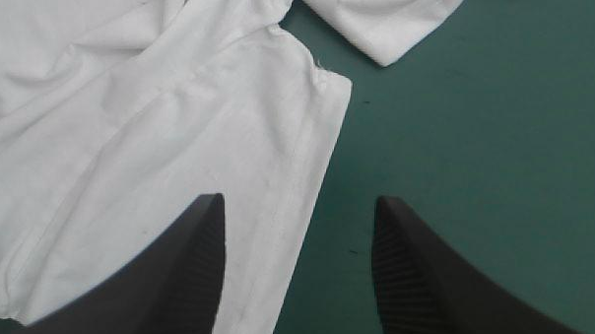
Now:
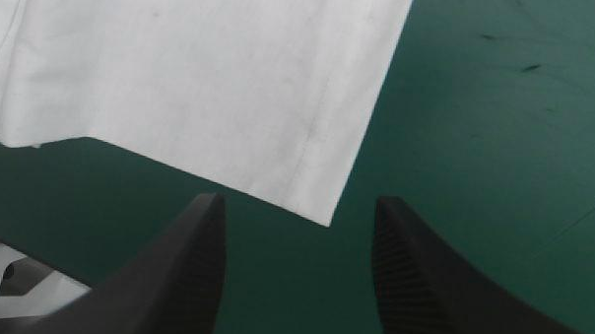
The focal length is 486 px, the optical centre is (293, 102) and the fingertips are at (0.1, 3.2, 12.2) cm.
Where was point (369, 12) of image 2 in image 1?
[282, 234]
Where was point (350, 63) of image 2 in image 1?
[270, 267]
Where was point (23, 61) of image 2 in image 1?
[53, 264]
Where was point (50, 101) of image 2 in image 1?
[64, 292]
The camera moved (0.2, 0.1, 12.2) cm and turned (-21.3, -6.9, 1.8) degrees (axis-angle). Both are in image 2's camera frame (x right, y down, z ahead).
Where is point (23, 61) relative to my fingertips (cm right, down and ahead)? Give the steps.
Same point in image 1: (53, 264)
Lens distortion: small
Corrected for the turn = (53, 264) rotated by (21.3, 6.9, -1.8) degrees = (134, 80)
Disparity in x = 134 - 23 = 111 px
Pixels from centre = 134 - 293 = -159 px
Depth = (focal length * move right - pixels from centre * move ahead) / disparity = (486 * 0.2 - (-159) * 12.2) / 111 = (97.2 - (-1939.8)) / 111 = 2037 / 111 = 18.4 cm
Right of the camera = (x - centre x) * depth / focal length = (23 - 293) * 18.4 / 486 = -10.2 cm
Down from the camera = (y - centre y) * depth / focal length = (61 - 102) * 18.4 / 486 = -1.6 cm
Offset = (right, down, depth) - fingertips = (-10.2, -1.6, 18.4) - (0.1, 3.2, 12.2) = (-10.3, -4.8, 6.2) cm
Between the fingers? no
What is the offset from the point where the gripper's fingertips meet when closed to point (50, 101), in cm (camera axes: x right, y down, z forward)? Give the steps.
Same point in image 1: (64, 292)
Lens distortion: small
Corrected for the turn = (64, 292) rotated by (21.3, 6.9, -1.8) degrees = (148, 104)
Disparity in x = 148 - 50 = 98 px
Pixels from centre = 148 - 293 = -145 px
Depth = (focal length * move right - pixels from centre * move ahead) / disparity = (486 * 0.2 - (-145) * 12.2) / 98 = (97.2 - (-1769)) / 98 = 1866.2 / 98 = 19.0 cm
Right of the camera = (x - centre x) * depth / focal length = (50 - 293) * 19.0 / 486 = -9.5 cm
Down from the camera = (y - centre y) * depth / focal length = (101 - 102) * 19.0 / 486 = 0.0 cm
Offset = (right, down, depth) - fingertips = (-9.5, 0.0, 19.0) - (0.1, 3.2, 12.2) = (-9.6, -3.2, 6.8) cm
Between the fingers? no
